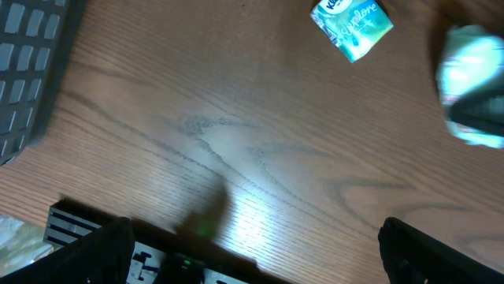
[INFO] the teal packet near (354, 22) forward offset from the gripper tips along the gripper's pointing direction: 0.23 m
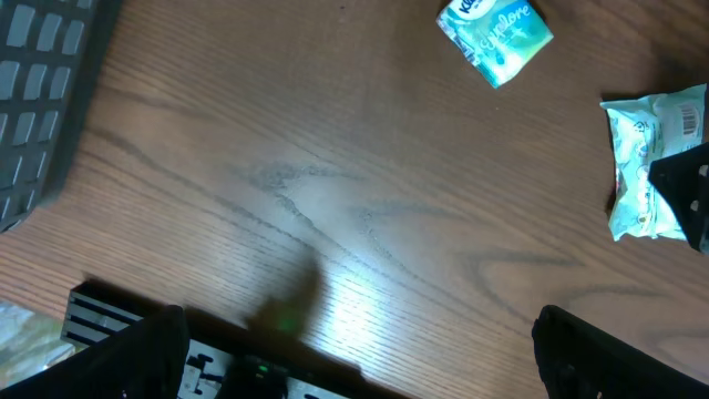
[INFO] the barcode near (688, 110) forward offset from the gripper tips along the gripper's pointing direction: 0.23 m
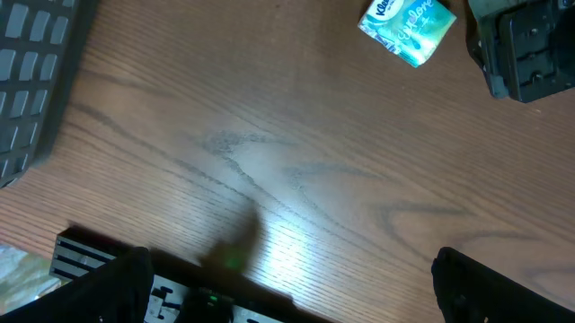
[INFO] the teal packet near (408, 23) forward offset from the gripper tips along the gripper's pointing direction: 0.23 m
